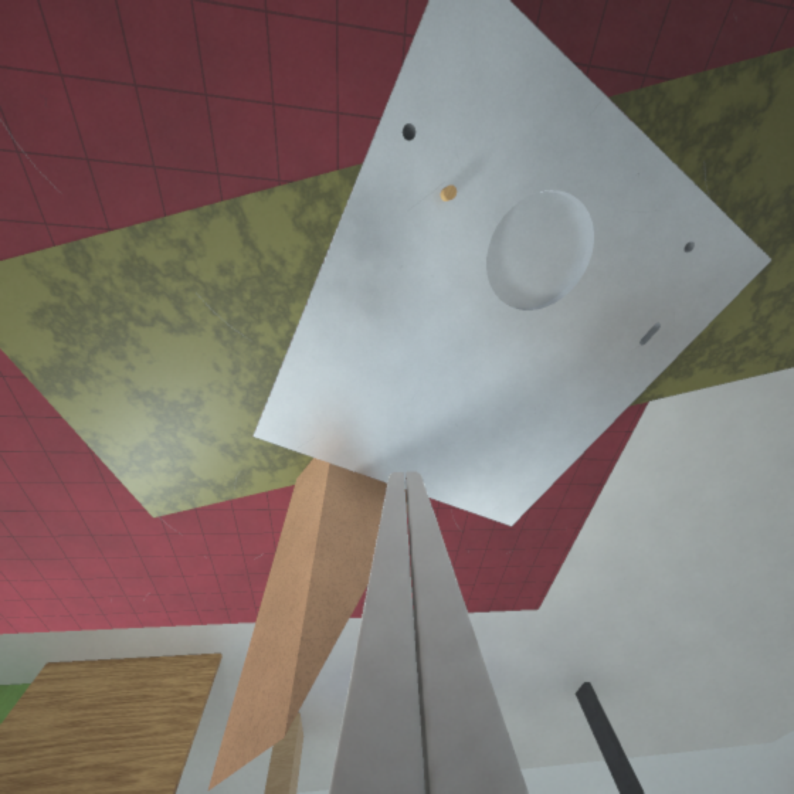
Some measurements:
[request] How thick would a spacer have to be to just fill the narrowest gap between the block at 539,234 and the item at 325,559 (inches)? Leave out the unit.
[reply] 0.8
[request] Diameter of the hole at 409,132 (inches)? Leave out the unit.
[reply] 0.2
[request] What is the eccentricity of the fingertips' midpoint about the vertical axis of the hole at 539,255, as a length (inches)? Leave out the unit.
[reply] 3.6
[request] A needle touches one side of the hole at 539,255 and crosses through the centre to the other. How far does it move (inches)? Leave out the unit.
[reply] 2.1
